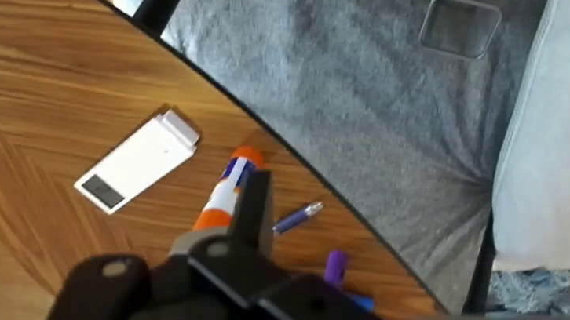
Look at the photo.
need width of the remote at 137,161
0.045 m
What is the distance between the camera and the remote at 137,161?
0.498 m
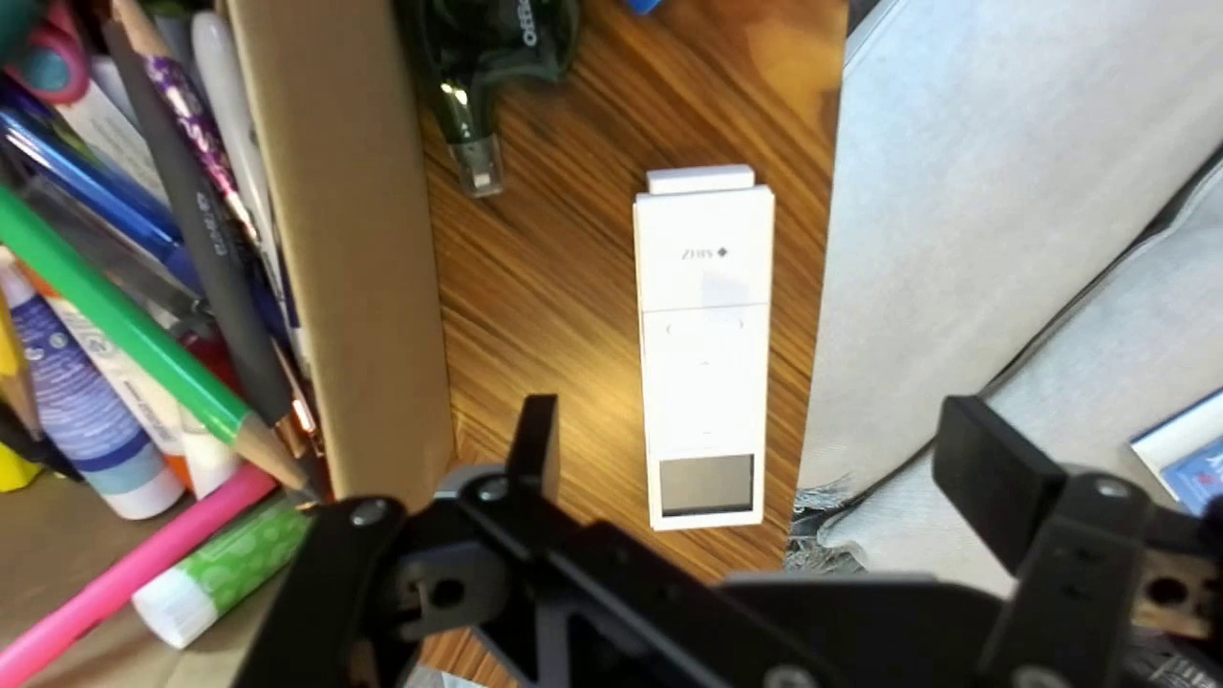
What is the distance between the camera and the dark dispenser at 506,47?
0.192 m
